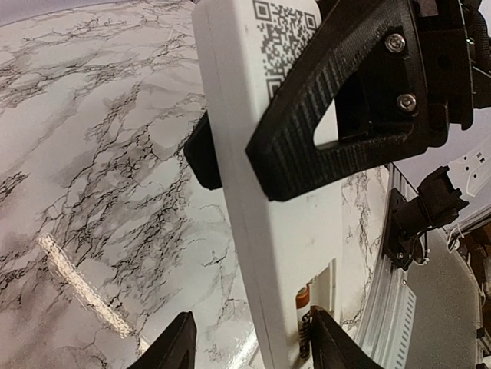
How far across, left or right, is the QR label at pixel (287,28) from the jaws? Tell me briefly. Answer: From here, 0.8 cm right.
